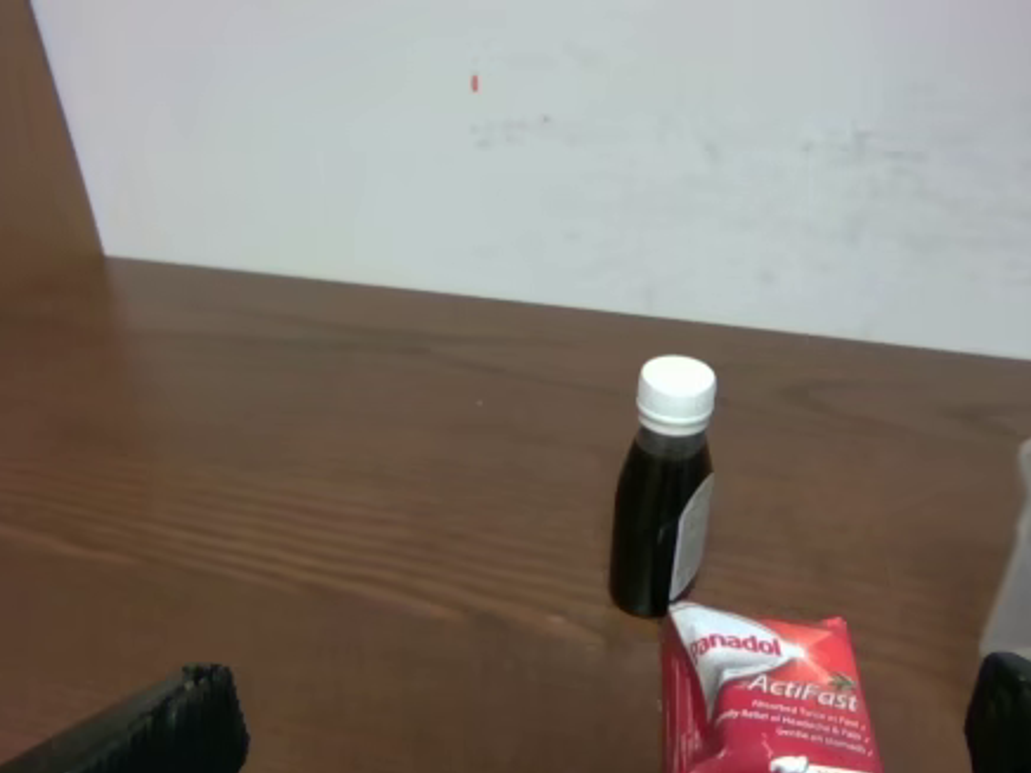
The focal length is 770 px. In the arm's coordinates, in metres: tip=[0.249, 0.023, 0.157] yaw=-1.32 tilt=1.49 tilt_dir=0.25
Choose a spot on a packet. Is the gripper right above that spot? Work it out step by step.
Packet: pixel (774, 764)
Going straight down, the gripper lands: below the image
Gap right in the image ~ 0.067 m
Gap up in the image ~ 0.086 m
Image right, in the arm's axes = (cos(yaw), sin(yaw)) = (cos(-1.32), sin(-1.32)) = (0.248, -0.969)
Image up, in the arm's axes = (-sin(yaw), cos(yaw)) = (0.969, 0.248)
Move = gap right * image right + gap up * image up = 0.067 * (0.248, -0.969) + 0.086 * (0.969, 0.248) = (0.100, -0.044) m
New position = tip + move = (0.249, 0.023) + (0.100, -0.044) = (0.349, -0.021) m
Distance to move = sqrt(0.100**2 + (-0.044)**2) = 0.109 m
Lined up (within 0.02 m)? 0.109 >= 0.02, so no
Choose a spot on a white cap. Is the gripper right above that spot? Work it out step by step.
White cap: pixel (679, 381)
Going straight down, the gripper lands: below the image
Gap right in the image ~ 0.038 m
Gap up in the image ~ 0.198 m
Image right, in the arm's axes = (cos(yaw), sin(yaw)) = (cos(-1.32), sin(-1.32)) = (0.248, -0.969)
Image up, in the arm's axes = (-sin(yaw), cos(yaw)) = (0.969, 0.248)
Move = gap right * image right + gap up * image up = 0.038 * (0.248, -0.969) + 0.198 * (0.969, 0.248) = (0.201, 0.012) m
New position = tip + move = (0.249, 0.023) + (0.201, 0.012) = (0.450, 0.035) m
Distance to move = sqrt(0.201**2 + 0.012**2) = 0.201 m
Lined up (within 0.02 m)? 0.201 >= 0.02, so no
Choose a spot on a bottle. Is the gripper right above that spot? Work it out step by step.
Bottle: pixel (663, 497)
Going straight down, the gripper lands: below the image
Gap right in the image ~ 0.037 m
Gap up in the image ~ 0.188 m
Image right, in the arm's axes = (cos(yaw), sin(yaw)) = (cos(-1.32), sin(-1.32)) = (0.248, -0.969)
Image up, in the arm's axes = (-sin(yaw), cos(yaw)) = (0.969, 0.248)
Move = gap right * image right + gap up * image up = 0.037 * (0.248, -0.969) + 0.188 * (0.969, 0.248) = (0.191, 0.011) m
New position = tip + move = (0.249, 0.023) + (0.191, 0.011) = (0.440, 0.034) m
Distance to move = sqrt(0.191**2 + 0.011**2) = 0.191 m
Lined up (within 0.02 m)? 0.191 >= 0.02, so no
